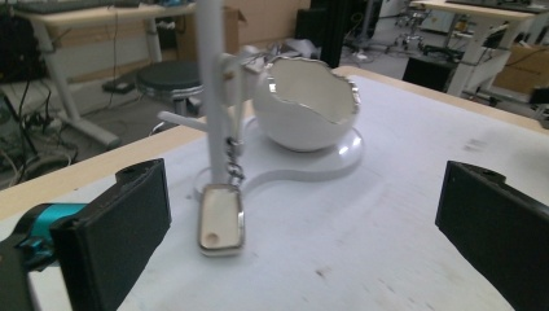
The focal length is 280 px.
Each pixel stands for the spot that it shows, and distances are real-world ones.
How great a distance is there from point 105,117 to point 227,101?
1.822m

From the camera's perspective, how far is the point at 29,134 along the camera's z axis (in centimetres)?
147.4

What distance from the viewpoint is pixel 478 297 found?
22.9 centimetres

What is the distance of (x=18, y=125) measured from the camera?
4.068 ft

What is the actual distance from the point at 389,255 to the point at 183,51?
7.978 feet

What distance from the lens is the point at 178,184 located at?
1.042ft

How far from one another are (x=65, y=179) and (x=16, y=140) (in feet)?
4.337

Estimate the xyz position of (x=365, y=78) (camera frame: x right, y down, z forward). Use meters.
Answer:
(0.212, -0.180, 0.654)

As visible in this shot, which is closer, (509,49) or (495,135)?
(495,135)

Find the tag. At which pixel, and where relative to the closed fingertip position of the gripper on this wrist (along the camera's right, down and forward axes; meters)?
[222, 220], offset (-0.059, 0.053, 0.149)

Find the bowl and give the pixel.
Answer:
(307, 106)

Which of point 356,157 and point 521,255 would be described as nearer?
point 521,255

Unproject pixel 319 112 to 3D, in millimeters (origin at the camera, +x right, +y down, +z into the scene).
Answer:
(63, -62, 399)

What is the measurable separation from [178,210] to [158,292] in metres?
0.086

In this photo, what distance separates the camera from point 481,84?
235.1 cm

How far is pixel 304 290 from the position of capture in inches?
8.87

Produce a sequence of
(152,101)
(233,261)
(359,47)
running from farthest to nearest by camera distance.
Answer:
(359,47) > (152,101) > (233,261)

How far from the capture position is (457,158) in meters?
0.398

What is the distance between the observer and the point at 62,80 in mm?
1431
